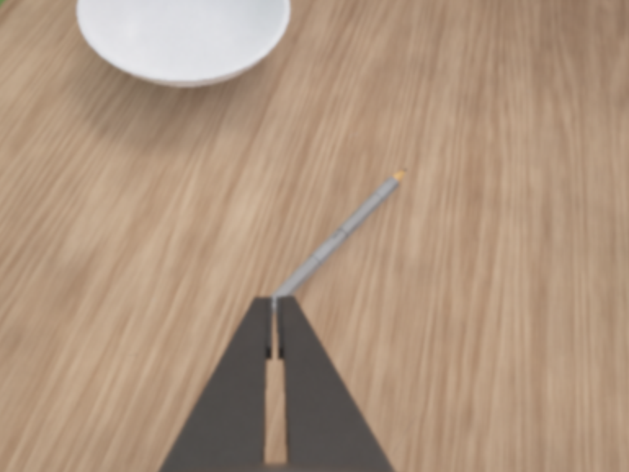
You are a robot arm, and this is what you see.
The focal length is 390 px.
- Estimate the real-world distance between the pencil at (337,237) and the spot at (265,8). (Unit: inches) No need to be exact. Say it as you would aloud.
- seven inches
- Estimate the real-world distance between the spot at (123,469) and the bowl at (183,10). (Unit: inches) No need to be exact. Say it as you would aloud.
- twelve inches
- Estimate the real-world distance between the spot at (430,66) and the spot at (389,237). (Unit: inches) No need to be exact. Say it as you would aloud.
- six inches
- Estimate the real-world distance between the spot at (236,193) and the spot at (43,206). (Unit: inches) No need to be exact. Say it as you would aloud.
- four inches
- How far is the bowl at (183,10) from me, looking through this camera in inches? No need to be exact. Say it as you would aloud.
- eleven inches
